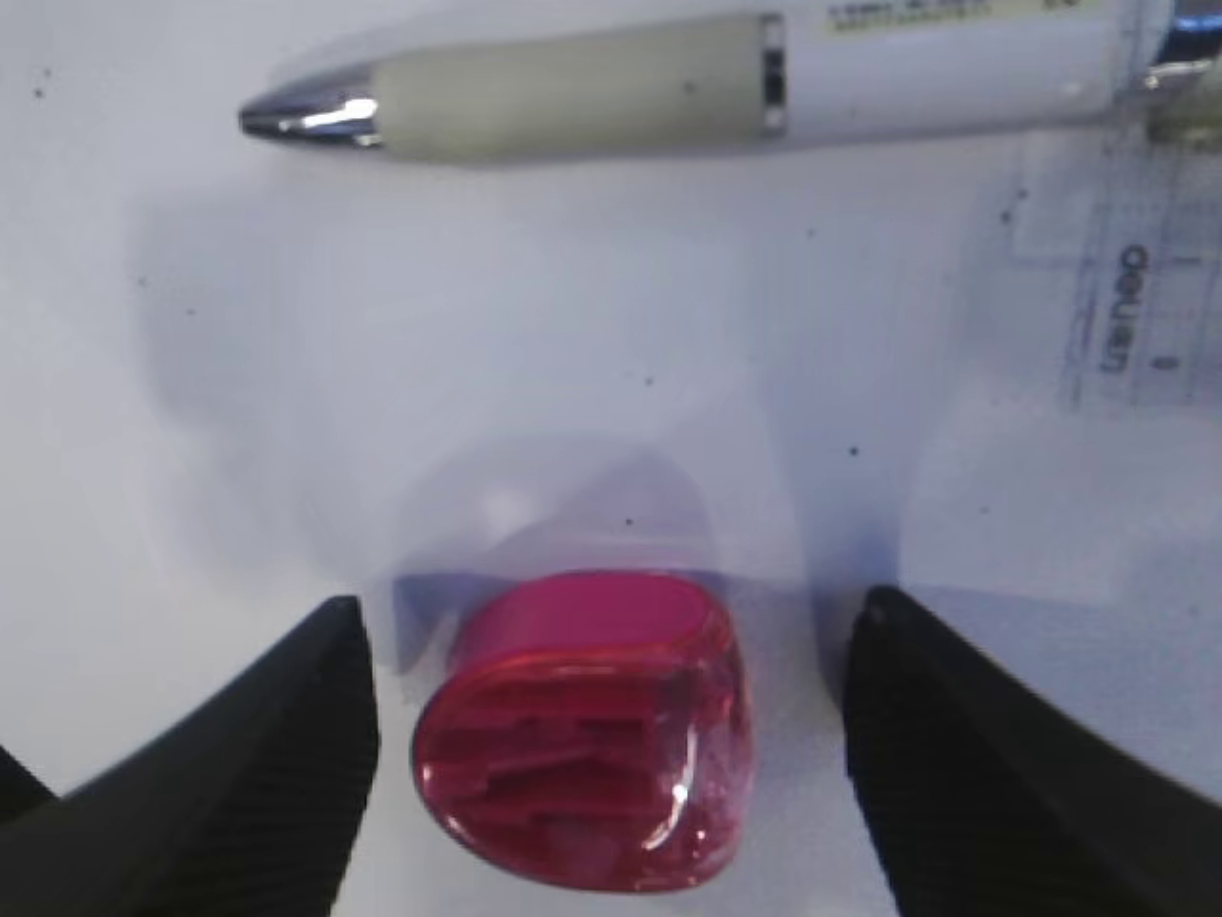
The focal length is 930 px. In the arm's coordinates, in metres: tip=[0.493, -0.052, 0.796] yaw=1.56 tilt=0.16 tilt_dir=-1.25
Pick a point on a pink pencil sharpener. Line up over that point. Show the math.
Pink pencil sharpener: pixel (585, 738)
Where the gripper would land: (605, 618)
Offset right in the image ≈ 0.000 m
Offset up in the image ≈ -0.005 m
Image right, in the arm's axes = (cos(yaw), sin(yaw)) = (cos(1.56), sin(1.56)) = (0.011, 1.000)
Image up, in the arm's axes = (-sin(yaw), cos(yaw)) = (-1.000, 0.011)
Move = offset right × image right + offset up × image up = 0.000 × (0.011, 1.000) + (-0.005) × (-1.000, 0.011) = (0.005, 0.000) m
Target = tip + move = (0.493, -0.052) + (0.005, 0.000) = (0.498, -0.052) m
Distance to move = √(0.005² + 0.000²) = 0.005 m
Lined up before the move (within 0.02 m)? 0.005 < 0.02, so yes
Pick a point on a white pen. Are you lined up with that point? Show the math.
White pen: pixel (726, 86)
Where the gripper would land: (605, 618)
Offset right in the image ≈ 0.011 m
Offset up in the image ≈ 0.066 m
Image right, in the arm's axes = (cos(yaw), sin(yaw)) = (cos(1.56), sin(1.56)) = (0.011, 1.000)
Image up, in the arm's axes = (-sin(yaw), cos(yaw)) = (-1.000, 0.011)
Move = offset right × image right + offset up × image up = 0.011 × (0.011, 1.000) + 0.066 × (-1.000, 0.011) = (-0.066, 0.012) m
Target = tip + move = (0.493, -0.052) + (-0.066, 0.012) = (0.427, -0.040) m
Distance to move = √((-0.066)² + 0.012²) = 0.067 m
Lined up (within 0.02 m)? 0.067 ≥ 0.02, so no
